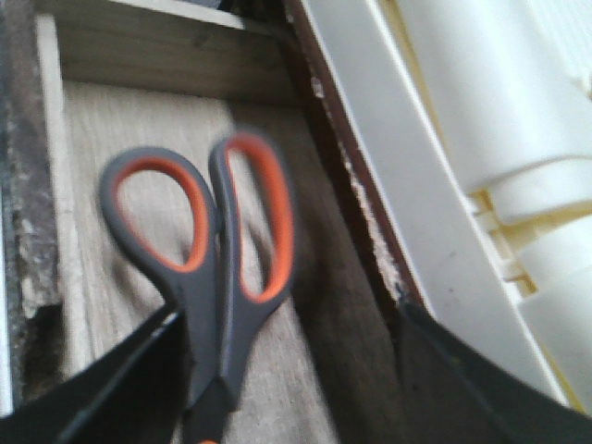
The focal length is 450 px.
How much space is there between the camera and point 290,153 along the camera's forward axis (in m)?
0.264

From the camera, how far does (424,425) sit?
0.093 meters

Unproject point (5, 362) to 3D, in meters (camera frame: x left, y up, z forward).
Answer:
(0.076, -0.038, 0.117)

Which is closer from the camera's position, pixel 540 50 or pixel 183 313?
pixel 183 313

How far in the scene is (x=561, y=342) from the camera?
120 mm

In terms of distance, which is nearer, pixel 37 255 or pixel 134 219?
pixel 37 255

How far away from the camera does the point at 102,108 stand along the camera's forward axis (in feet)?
0.693

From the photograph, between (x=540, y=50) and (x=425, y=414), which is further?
(x=540, y=50)

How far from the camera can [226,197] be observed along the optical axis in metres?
0.171

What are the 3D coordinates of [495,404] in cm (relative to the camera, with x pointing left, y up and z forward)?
(-2.9, -2.9, 6.8)

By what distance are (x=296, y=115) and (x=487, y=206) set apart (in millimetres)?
165

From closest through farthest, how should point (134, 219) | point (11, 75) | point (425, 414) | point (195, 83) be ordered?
point (425, 414) → point (11, 75) → point (134, 219) → point (195, 83)

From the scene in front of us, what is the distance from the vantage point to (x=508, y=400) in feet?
0.225

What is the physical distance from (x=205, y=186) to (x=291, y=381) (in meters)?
0.095

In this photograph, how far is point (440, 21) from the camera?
146 millimetres

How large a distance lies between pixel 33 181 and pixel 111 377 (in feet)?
0.269

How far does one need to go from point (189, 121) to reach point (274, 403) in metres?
0.142

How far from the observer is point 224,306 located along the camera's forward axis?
0.510 ft

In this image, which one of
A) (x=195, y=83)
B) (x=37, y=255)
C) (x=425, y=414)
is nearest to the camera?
(x=425, y=414)

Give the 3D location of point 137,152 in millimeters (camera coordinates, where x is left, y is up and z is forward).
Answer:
(57, 21, 161)

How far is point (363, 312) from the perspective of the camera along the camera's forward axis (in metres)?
0.237

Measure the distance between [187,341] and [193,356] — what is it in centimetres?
4.1

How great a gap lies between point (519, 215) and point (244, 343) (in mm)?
96
